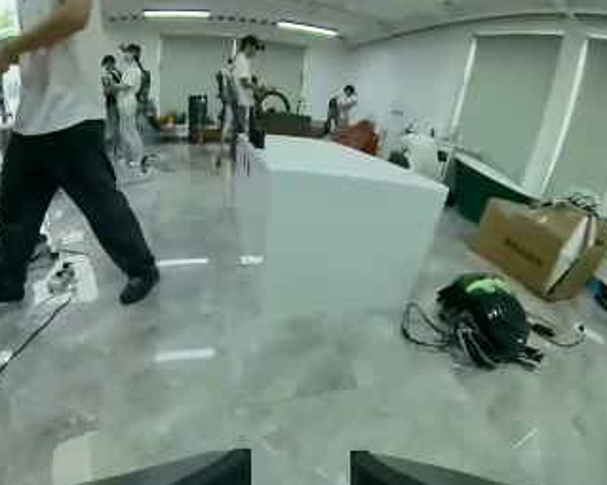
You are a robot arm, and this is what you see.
Query: Is pixel (59, 381) farther from the camera than pixel (254, 310)?
Result: no
Query: is pixel (73, 293) more distant from the lens than pixel (343, 107)
Result: no
Query: Looking at this photo, what's the depth of pixel (151, 303)? Use a full sentence.
Result: The distance from the camera to pixel (151, 303) is 108.0 cm.
